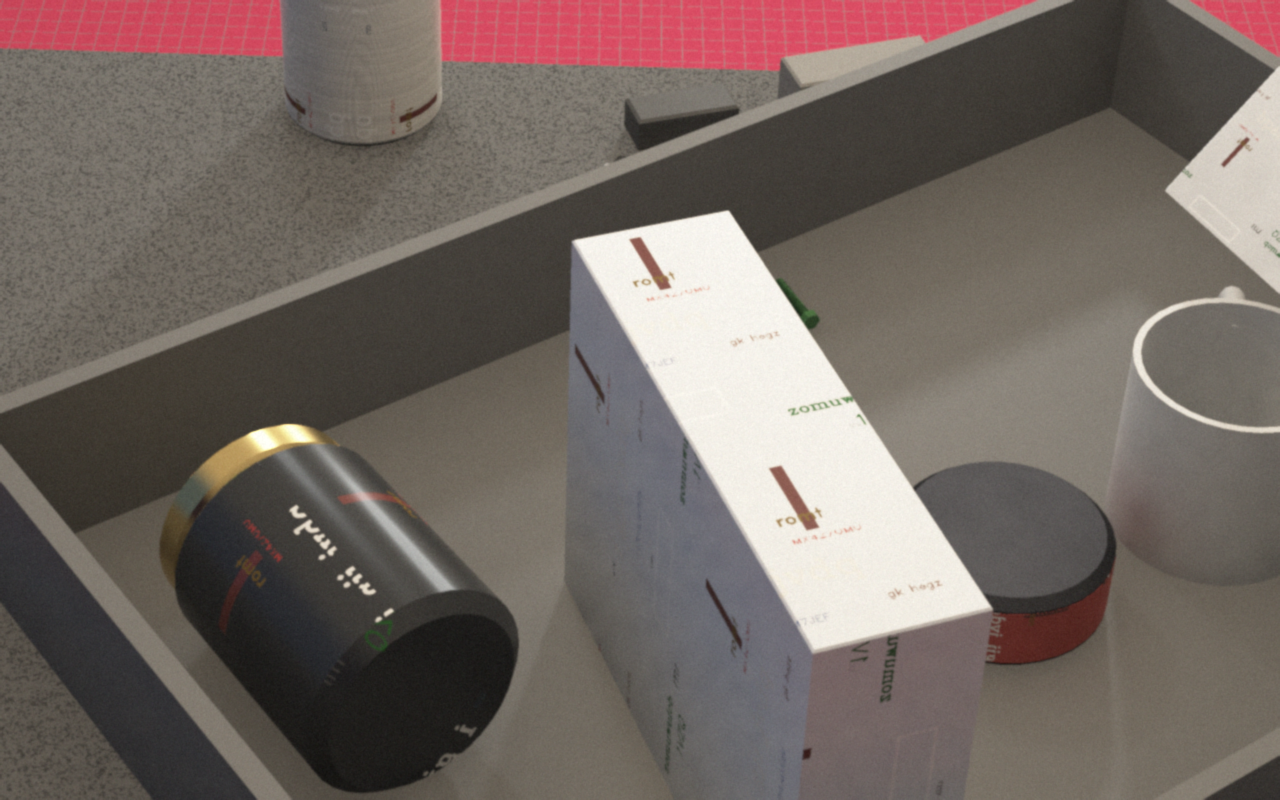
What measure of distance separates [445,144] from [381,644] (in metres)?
0.425

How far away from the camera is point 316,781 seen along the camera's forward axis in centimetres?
101.3

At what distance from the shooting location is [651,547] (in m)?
0.975

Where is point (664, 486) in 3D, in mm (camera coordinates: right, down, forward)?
(8, 29, 946)

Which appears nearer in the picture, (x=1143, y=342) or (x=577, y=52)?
(x=1143, y=342)

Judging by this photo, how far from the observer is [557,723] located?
3.408ft

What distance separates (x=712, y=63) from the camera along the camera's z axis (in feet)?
9.171

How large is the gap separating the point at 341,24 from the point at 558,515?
0.282 m

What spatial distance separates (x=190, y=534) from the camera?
101.1cm

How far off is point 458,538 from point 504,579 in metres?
0.030

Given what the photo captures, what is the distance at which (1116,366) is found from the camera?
1212mm

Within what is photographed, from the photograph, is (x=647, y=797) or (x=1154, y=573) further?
(x=1154, y=573)

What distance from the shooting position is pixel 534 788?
3.326 feet

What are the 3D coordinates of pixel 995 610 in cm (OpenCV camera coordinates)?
(13.1, 7.8, 104.8)

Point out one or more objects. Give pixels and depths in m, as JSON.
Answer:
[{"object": "jar", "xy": [338, 608], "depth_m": 0.963}, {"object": "bolt", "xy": [799, 306], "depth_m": 1.227}]

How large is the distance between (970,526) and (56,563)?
340 mm

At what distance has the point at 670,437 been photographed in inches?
36.58

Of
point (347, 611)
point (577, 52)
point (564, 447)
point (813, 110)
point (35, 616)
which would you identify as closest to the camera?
point (347, 611)
